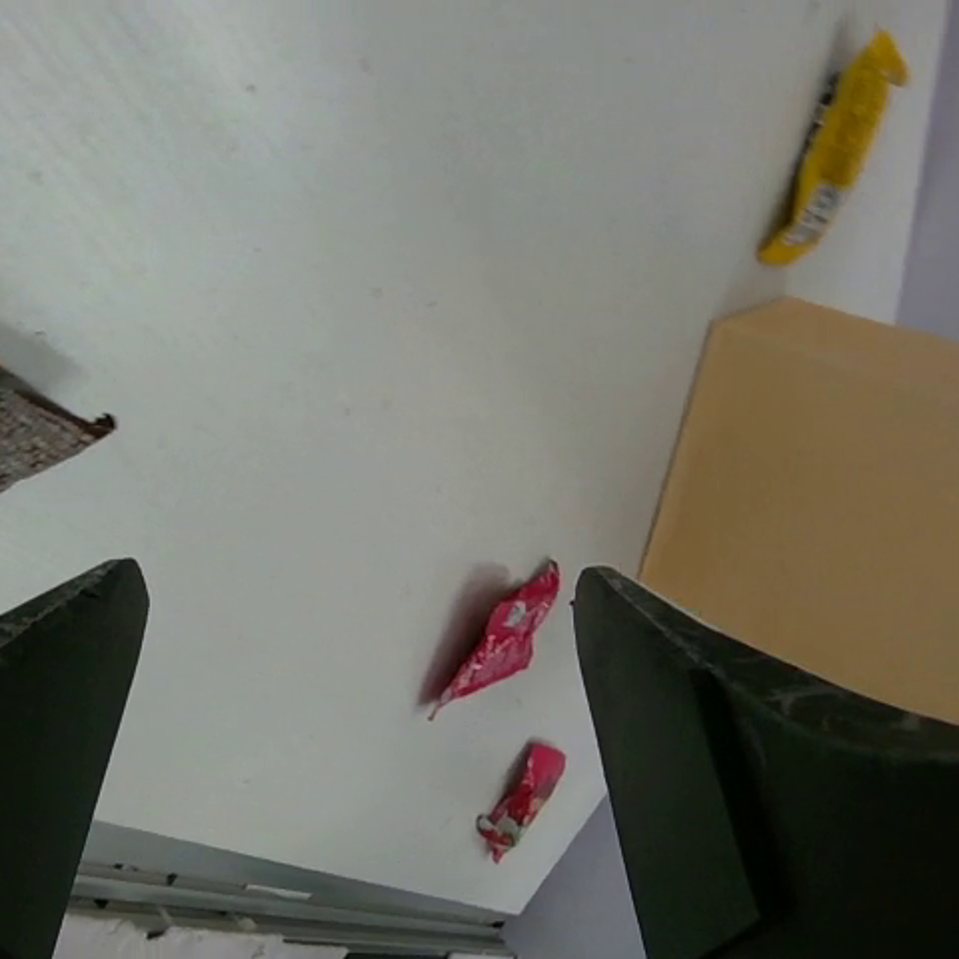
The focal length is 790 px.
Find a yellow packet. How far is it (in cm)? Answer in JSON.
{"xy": [852, 104], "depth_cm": 44.7}
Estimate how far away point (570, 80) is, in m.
0.312
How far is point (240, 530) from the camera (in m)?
0.299
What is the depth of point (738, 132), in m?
0.416
